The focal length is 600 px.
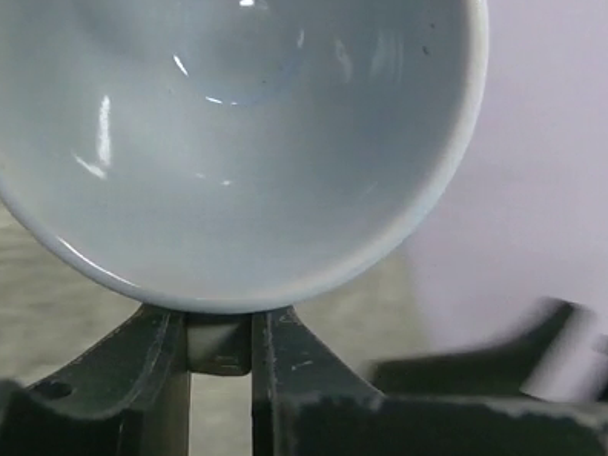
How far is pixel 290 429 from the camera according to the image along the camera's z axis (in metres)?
0.041

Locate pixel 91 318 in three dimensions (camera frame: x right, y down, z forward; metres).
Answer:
(-0.171, 0.073, 0.472)

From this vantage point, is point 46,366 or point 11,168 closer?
point 11,168

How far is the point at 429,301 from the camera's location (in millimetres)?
834

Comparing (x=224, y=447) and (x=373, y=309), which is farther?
(x=373, y=309)

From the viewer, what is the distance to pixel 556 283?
74.4 cm

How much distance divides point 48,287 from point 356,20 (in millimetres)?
406

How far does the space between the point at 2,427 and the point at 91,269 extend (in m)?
0.060

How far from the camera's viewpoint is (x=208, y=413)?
53.4cm

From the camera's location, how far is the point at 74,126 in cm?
10.4

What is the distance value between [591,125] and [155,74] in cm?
68.7

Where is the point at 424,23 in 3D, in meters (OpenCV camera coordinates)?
(0.020, -0.034, 0.102)

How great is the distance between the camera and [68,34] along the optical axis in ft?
0.337

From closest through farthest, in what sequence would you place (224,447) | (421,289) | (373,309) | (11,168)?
(11,168)
(224,447)
(373,309)
(421,289)

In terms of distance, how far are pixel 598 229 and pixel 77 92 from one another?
71.0 centimetres

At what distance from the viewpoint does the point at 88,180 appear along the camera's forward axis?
0.103 meters

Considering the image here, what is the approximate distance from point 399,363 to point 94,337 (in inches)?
10.43

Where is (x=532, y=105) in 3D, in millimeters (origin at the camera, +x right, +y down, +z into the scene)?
(272, -148, 739)

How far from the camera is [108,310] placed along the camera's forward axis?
48.5cm

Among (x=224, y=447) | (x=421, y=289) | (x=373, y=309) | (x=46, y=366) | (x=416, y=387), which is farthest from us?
(x=421, y=289)

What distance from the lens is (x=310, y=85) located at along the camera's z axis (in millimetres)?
124

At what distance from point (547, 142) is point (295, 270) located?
0.698m

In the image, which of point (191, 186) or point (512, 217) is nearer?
point (191, 186)
